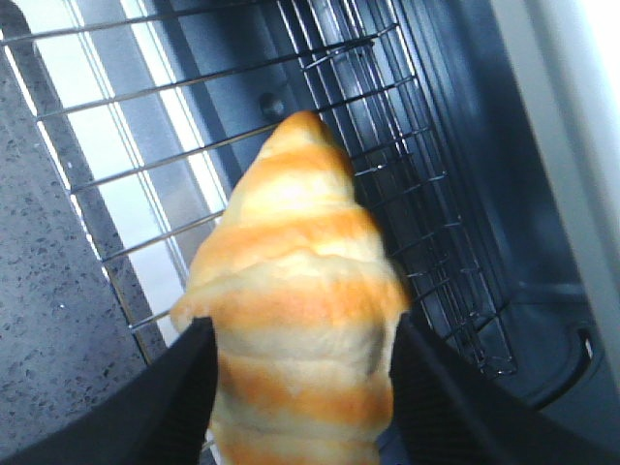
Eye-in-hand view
The bread sits 2 cm from the gripper's fingertips.
